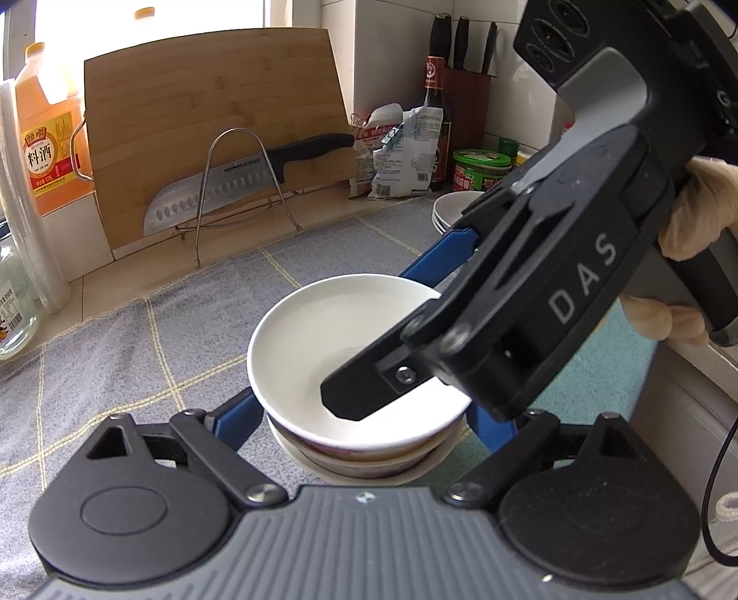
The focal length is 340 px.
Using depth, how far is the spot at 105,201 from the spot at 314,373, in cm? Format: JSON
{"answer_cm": 31.9}
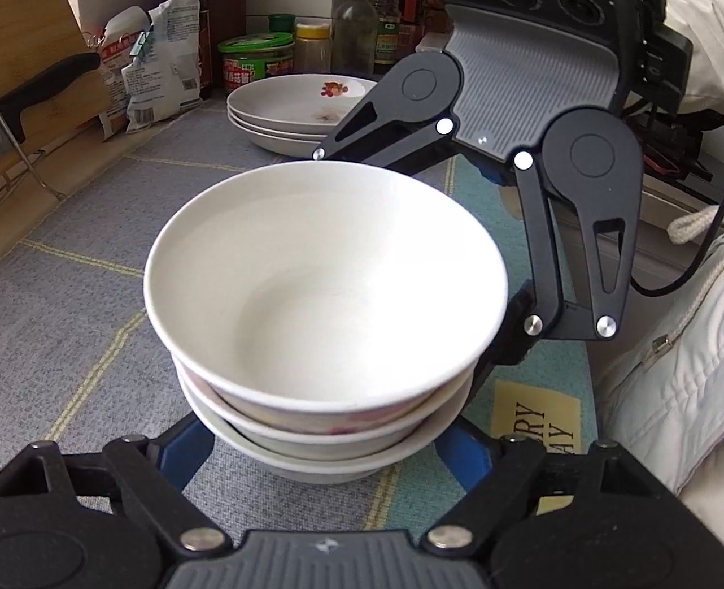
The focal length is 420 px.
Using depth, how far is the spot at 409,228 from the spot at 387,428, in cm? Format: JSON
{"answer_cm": 8.3}
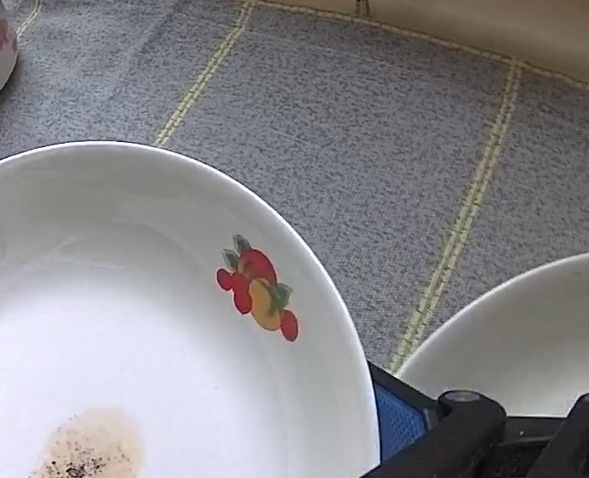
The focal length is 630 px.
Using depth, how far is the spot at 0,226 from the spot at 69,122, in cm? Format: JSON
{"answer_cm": 17.3}
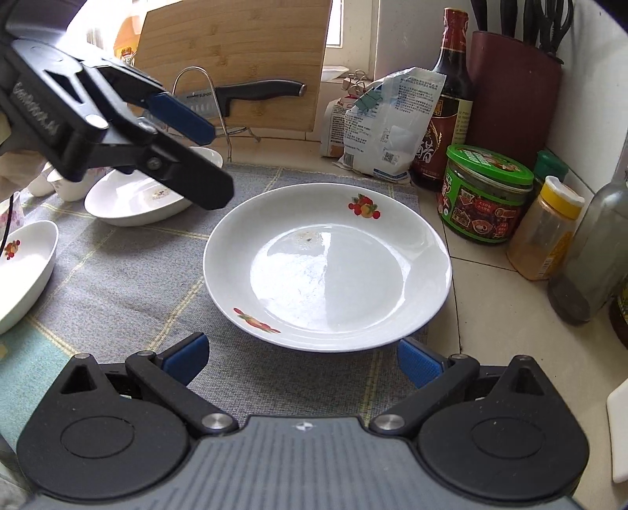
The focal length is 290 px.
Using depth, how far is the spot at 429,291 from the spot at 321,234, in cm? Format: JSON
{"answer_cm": 11.7}
